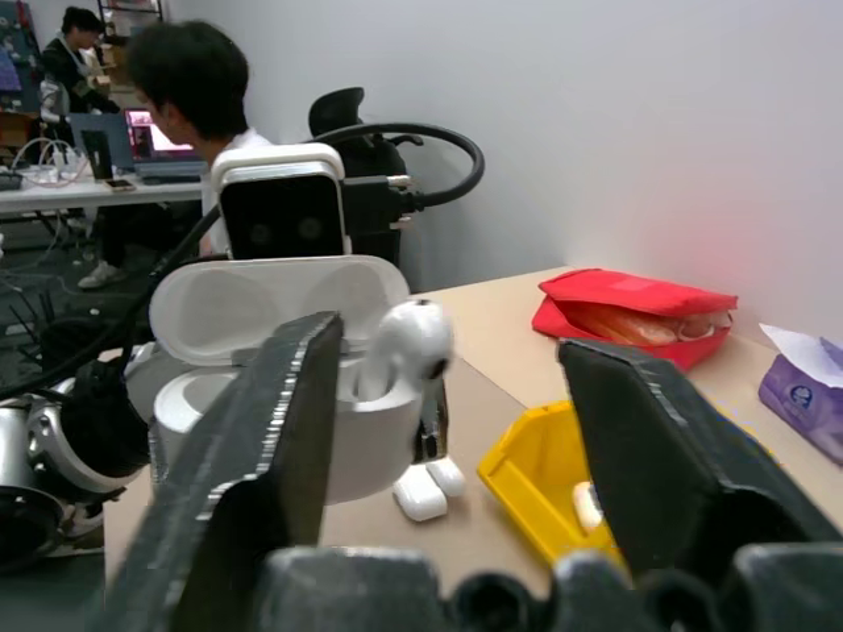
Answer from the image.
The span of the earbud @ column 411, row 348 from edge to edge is 0.6 inches.
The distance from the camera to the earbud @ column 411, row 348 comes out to 4.2 inches.
